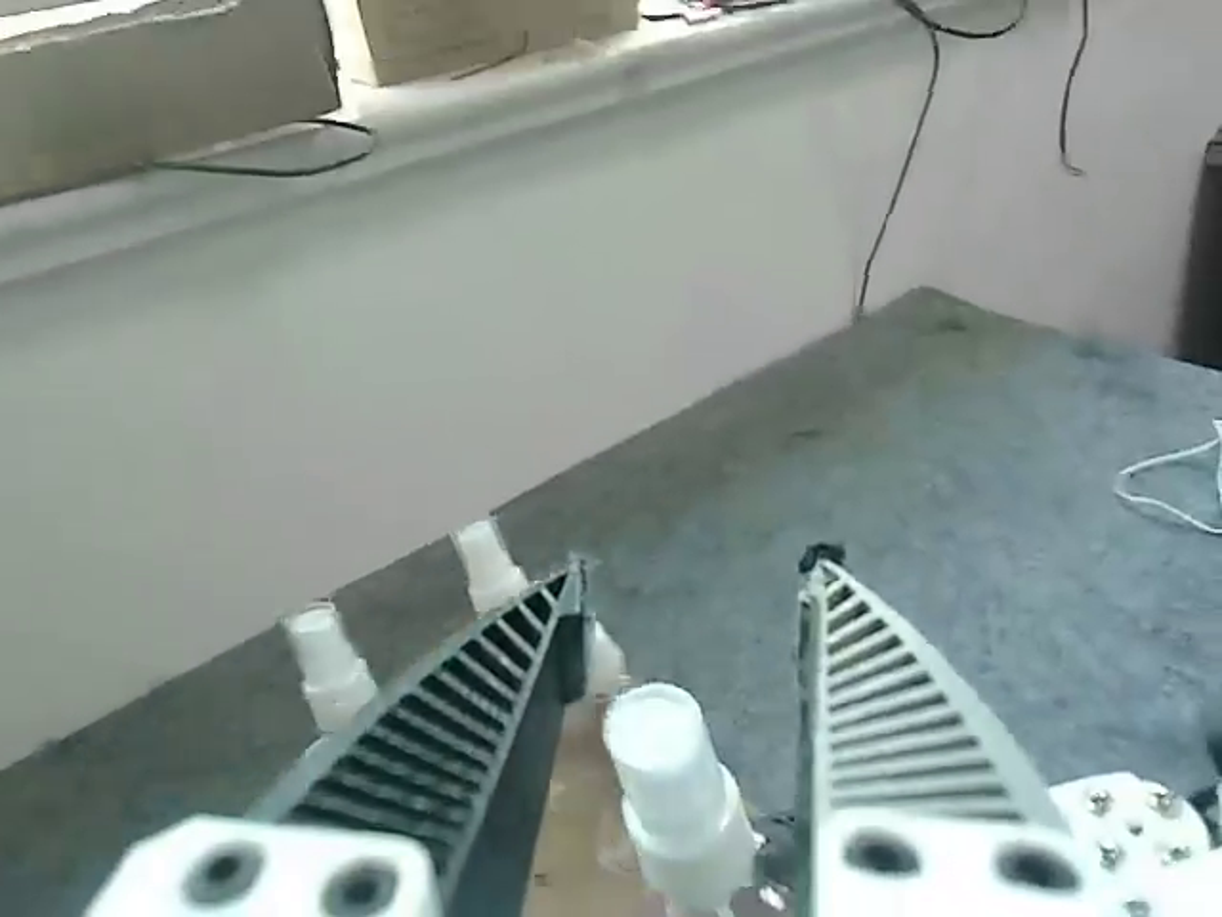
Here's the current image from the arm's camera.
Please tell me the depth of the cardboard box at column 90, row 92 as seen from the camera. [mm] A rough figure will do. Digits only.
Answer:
337
